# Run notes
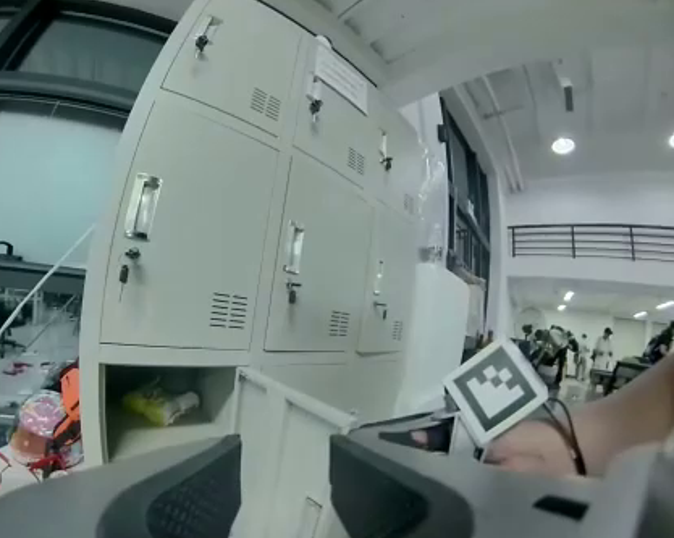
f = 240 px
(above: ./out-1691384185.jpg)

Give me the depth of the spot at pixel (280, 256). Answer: 19.1 in
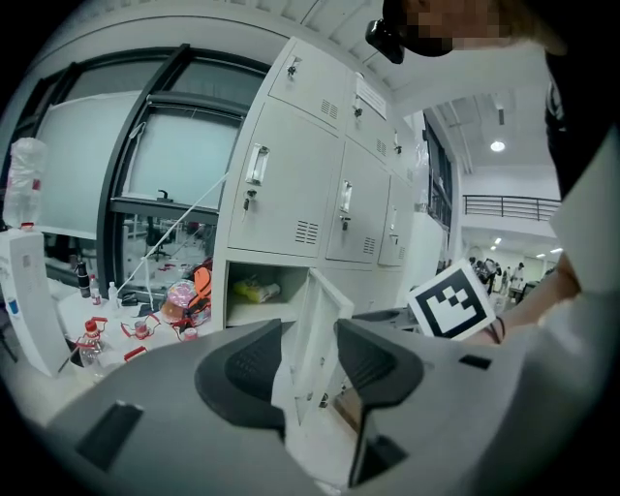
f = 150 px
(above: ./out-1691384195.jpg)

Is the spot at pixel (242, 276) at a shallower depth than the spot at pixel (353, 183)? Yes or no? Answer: No
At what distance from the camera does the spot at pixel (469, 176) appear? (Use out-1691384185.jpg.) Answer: 188.4 in
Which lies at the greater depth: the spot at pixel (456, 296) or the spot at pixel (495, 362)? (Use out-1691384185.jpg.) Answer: The spot at pixel (456, 296)
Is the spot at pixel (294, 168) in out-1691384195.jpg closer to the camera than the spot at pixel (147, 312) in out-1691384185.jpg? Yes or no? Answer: No
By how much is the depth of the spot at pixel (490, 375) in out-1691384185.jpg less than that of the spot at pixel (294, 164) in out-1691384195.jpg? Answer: 7.8 in
